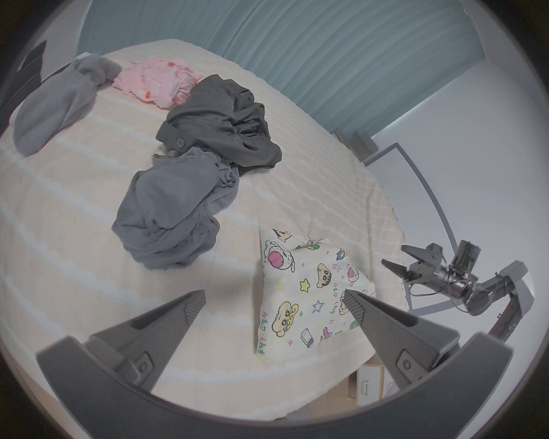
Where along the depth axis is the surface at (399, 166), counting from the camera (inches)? Roughly 42 in.
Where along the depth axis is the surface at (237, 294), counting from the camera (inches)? Roughly 8 in.
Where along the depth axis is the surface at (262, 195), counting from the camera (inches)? Roughly 12 in.
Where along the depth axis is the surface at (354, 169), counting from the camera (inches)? Roughly 37 in.
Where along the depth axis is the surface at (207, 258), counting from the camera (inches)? Roughly 7 in.
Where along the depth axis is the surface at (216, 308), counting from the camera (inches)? Roughly 7 in.
